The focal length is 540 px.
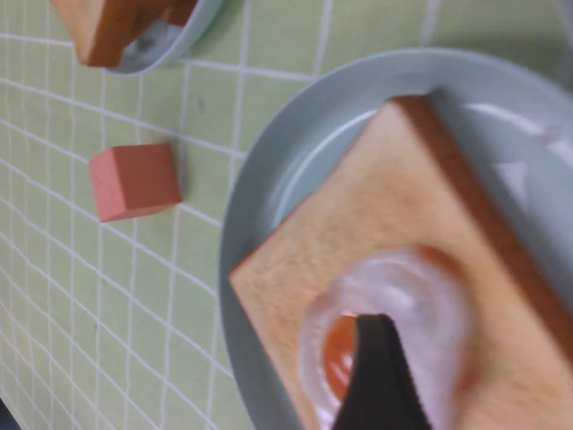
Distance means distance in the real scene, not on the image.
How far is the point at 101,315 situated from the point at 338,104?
295 millimetres

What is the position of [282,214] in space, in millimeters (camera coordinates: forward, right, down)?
(252, -2, 0)

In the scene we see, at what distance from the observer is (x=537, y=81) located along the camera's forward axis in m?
0.150

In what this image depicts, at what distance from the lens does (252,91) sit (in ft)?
0.857

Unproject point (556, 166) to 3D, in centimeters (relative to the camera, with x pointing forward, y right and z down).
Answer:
(16.1, 7.9, -1.4)

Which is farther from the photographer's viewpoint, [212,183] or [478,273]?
[212,183]

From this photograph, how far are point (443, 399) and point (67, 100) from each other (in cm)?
36.1

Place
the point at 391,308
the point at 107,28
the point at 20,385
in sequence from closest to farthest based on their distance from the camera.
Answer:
the point at 391,308, the point at 107,28, the point at 20,385

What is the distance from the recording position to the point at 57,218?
0.467 metres

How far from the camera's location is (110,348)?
419 millimetres

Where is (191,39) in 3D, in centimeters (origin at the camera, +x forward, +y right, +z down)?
(28.1, -4.9, -9.0)

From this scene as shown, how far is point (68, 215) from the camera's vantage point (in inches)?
17.64

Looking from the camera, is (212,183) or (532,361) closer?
(532,361)

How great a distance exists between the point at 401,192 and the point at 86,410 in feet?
1.312

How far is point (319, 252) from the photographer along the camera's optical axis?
0.215m

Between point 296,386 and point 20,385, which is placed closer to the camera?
point 296,386

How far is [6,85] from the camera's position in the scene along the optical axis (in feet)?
1.716

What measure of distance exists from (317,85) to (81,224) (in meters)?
0.290

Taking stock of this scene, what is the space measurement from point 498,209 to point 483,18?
6.1 cm

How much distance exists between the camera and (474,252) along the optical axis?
170mm

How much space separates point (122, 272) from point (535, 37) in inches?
12.17

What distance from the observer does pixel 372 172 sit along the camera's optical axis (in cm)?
19.1

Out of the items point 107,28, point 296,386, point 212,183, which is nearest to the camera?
point 296,386
